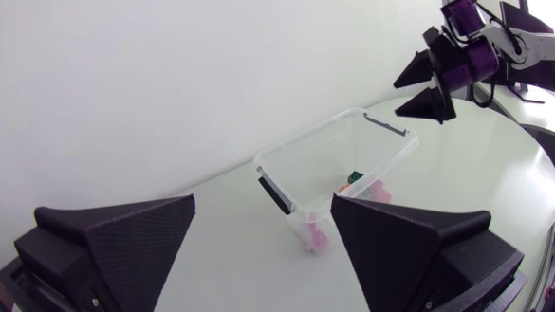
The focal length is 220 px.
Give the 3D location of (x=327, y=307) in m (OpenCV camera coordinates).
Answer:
(0.092, 0.264, 0.300)

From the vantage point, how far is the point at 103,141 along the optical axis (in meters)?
0.479

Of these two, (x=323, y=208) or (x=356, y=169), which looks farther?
(x=356, y=169)

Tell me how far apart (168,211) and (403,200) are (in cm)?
51.1

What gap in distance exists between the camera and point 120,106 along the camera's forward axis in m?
0.466

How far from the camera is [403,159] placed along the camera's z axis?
0.550m

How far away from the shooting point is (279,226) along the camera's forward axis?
0.474m

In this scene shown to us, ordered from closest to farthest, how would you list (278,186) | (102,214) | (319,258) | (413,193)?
1. (102,214)
2. (278,186)
3. (319,258)
4. (413,193)

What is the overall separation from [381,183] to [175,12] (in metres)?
0.674

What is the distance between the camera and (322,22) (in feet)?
1.980

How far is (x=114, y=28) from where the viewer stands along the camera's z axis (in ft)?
1.186

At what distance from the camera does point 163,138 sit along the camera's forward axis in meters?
0.565

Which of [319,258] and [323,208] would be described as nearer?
[323,208]

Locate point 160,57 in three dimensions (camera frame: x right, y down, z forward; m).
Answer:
(-0.304, -0.258, 0.461)

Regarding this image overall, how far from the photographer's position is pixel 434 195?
42.1 cm

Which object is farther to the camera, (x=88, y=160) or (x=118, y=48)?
(x=88, y=160)

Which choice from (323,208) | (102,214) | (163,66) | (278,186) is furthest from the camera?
(163,66)

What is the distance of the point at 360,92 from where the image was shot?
804 millimetres

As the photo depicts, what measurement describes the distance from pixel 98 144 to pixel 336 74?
82.7cm

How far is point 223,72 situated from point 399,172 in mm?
560

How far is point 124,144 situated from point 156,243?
0.609 metres

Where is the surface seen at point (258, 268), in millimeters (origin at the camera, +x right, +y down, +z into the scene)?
(-35, 229, 392)

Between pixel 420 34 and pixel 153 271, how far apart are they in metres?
1.319
